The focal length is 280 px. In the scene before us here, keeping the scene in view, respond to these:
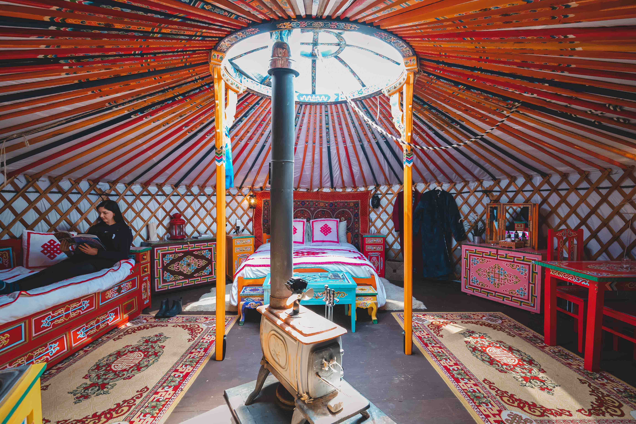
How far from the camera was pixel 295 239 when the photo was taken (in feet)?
15.6

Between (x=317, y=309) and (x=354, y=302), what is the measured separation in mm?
600

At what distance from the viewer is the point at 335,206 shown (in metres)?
5.23

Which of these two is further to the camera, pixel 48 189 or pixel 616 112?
pixel 48 189

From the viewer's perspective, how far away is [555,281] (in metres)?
2.38

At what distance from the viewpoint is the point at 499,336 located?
2613mm

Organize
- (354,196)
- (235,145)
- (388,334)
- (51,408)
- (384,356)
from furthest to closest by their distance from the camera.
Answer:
(354,196)
(235,145)
(388,334)
(384,356)
(51,408)

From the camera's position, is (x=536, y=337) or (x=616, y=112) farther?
(x=536, y=337)

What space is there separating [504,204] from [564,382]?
2299mm

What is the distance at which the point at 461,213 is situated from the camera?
446cm

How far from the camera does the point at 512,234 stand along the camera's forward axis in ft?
11.8

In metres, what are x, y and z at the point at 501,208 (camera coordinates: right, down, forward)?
(2.45, -0.05, 3.74)

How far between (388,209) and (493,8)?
3.89 m

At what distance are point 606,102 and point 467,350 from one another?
208 centimetres

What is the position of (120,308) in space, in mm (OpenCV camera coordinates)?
(-1997, 977, 2814)

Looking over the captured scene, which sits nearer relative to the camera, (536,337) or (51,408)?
(51,408)

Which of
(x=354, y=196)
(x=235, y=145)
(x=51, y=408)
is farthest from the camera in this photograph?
(x=354, y=196)

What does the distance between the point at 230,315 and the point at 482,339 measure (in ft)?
8.50

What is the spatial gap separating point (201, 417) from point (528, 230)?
13.1 feet

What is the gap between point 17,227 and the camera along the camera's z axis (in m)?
2.90

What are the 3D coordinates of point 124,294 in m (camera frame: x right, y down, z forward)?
(-2.00, 0.86, 2.90)

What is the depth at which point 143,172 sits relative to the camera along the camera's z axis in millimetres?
3889

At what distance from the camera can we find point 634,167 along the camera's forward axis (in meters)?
2.83
